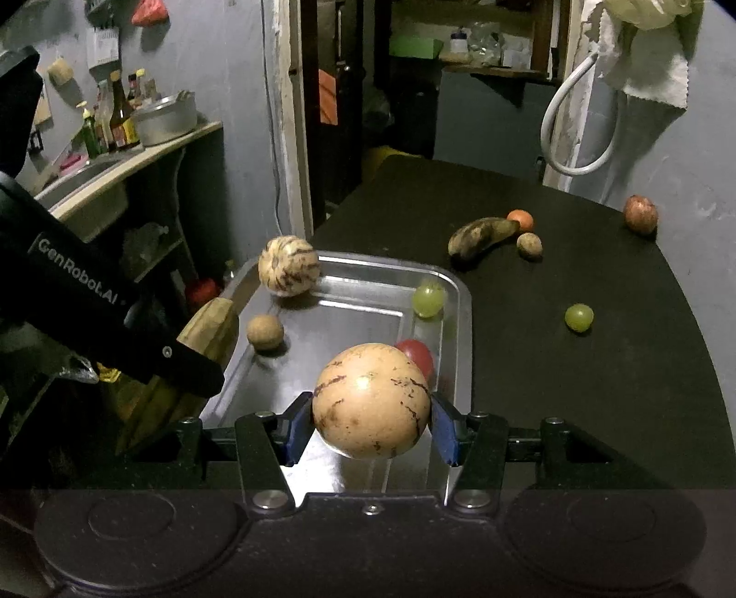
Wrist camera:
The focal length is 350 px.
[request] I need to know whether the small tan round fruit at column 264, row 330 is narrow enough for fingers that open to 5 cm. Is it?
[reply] yes
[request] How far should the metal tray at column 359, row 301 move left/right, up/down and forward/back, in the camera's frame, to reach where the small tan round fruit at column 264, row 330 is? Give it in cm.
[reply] 6.5 cm to the left, 2.3 cm down, 5.7 cm back
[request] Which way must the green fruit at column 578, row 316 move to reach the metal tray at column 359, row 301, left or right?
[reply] left
